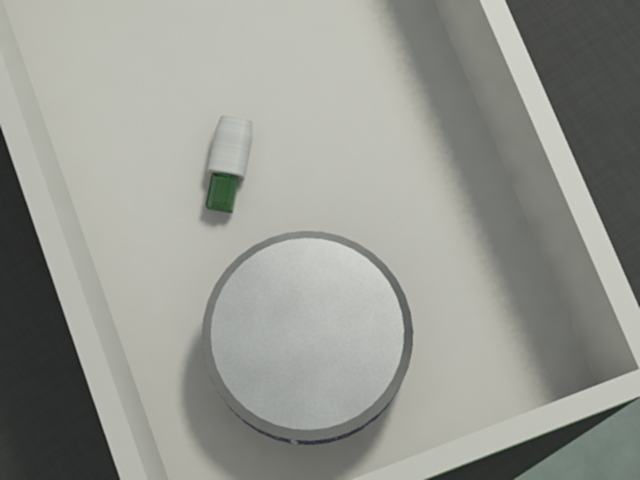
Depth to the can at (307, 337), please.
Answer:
about 20.3 inches
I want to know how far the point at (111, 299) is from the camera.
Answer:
about 21.8 inches
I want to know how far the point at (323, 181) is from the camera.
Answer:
about 22.2 inches
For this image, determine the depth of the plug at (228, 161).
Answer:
about 21.7 inches
